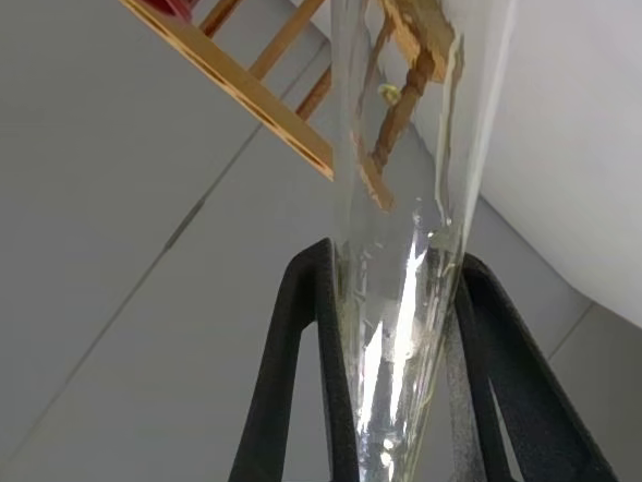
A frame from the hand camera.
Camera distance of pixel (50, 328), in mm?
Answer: 521 mm
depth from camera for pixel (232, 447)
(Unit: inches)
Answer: 24.2 in
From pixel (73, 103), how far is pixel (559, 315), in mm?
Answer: 520 mm
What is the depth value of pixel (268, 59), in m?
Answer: 0.328 m
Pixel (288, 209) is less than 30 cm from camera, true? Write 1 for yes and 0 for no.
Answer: 0
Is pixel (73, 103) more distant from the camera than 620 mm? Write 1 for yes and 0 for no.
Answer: 0
